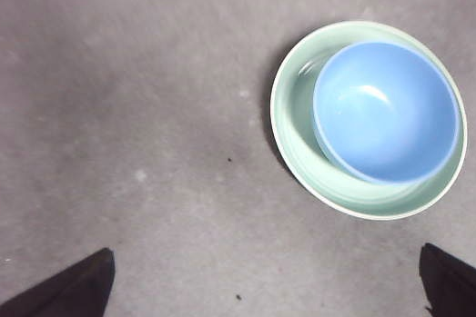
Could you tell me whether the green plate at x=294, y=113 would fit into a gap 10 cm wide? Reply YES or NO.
NO
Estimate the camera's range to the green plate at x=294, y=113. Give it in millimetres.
405
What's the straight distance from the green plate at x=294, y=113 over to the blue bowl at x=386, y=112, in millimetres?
98
